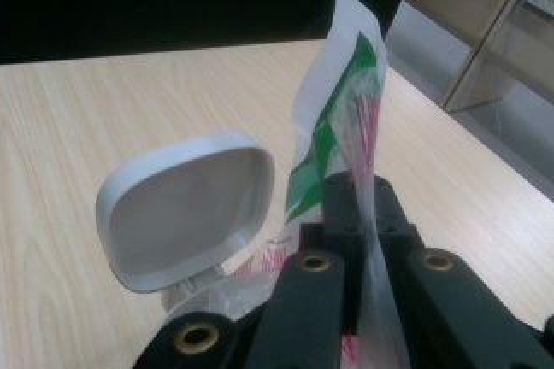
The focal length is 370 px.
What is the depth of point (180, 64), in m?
0.479
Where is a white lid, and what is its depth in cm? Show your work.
Position in the image: (183, 199)
Edges: (101, 242), (272, 173)
Size in the image = √((272 − 101)² + (242 − 173)²) = 184 px
Physical size ≈ 7.3 cm
Depth = focal length × physical size / size in the image = 370 × 7.3 / 184 = 14.7 cm
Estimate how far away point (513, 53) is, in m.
1.550
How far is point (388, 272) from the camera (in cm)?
7.9
